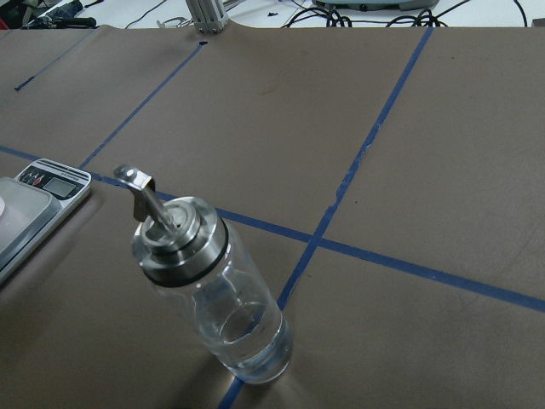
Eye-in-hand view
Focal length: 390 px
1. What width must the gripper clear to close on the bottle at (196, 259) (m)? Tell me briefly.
I'd say 0.055 m.
